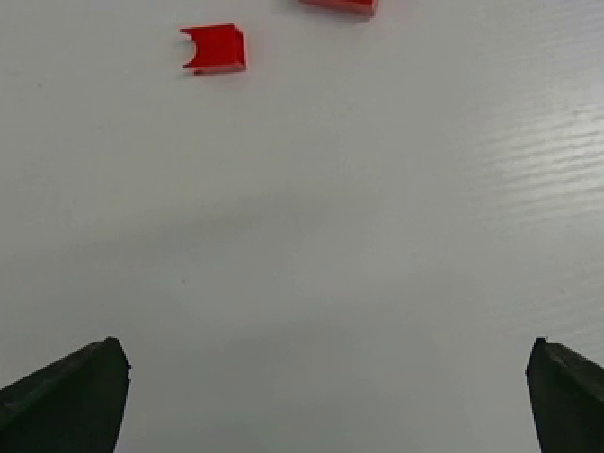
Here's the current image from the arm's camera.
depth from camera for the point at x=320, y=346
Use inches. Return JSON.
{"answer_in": 11.8}
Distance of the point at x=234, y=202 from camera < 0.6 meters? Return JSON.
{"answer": true}
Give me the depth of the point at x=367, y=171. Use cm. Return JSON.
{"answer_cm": 29.5}
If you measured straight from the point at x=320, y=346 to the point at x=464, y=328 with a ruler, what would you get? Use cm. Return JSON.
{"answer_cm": 6.2}
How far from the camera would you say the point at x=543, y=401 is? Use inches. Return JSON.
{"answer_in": 5.4}
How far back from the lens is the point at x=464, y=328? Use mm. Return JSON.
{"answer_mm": 290}
